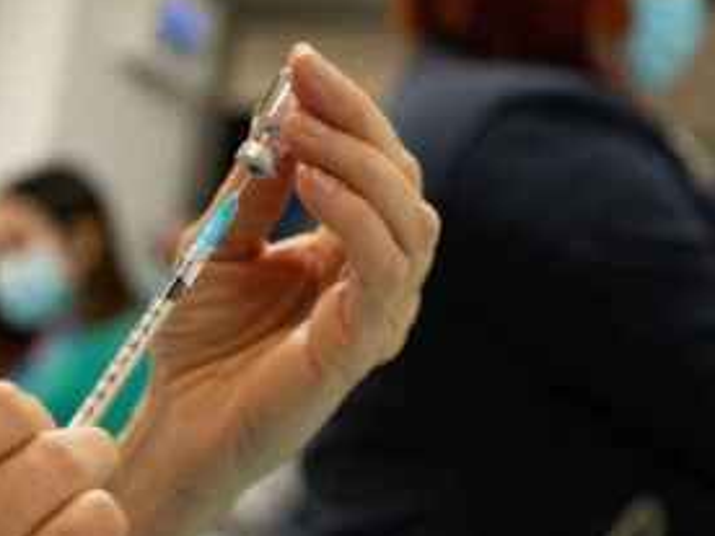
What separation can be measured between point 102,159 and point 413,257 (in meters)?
0.41

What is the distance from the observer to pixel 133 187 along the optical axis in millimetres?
795

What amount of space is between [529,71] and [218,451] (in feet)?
1.06

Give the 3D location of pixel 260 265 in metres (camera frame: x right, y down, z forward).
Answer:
(-0.02, 0.00, 0.36)

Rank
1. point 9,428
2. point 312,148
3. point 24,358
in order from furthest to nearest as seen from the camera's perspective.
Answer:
point 24,358, point 312,148, point 9,428

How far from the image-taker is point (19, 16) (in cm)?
46

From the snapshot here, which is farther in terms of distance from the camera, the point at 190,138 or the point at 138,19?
the point at 190,138

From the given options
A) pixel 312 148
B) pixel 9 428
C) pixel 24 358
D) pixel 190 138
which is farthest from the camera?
pixel 190 138

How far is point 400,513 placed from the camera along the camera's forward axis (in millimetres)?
605

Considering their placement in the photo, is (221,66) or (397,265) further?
(221,66)

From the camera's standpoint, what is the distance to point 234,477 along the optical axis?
35 cm

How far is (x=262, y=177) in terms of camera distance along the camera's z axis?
32 cm

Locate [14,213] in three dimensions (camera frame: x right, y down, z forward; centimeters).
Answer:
(-15, -2, 62)

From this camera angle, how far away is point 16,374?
0.48 meters

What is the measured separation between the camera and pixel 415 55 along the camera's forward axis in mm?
672

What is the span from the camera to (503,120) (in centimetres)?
54

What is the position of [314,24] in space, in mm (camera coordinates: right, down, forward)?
(-22, -128, 744)

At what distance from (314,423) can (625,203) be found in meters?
0.26

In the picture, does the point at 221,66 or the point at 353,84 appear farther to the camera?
the point at 221,66

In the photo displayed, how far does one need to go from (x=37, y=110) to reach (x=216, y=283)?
0.15m

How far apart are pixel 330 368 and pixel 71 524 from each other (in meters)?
0.10

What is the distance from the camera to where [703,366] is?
0.59 meters

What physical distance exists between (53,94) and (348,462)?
8.7 inches
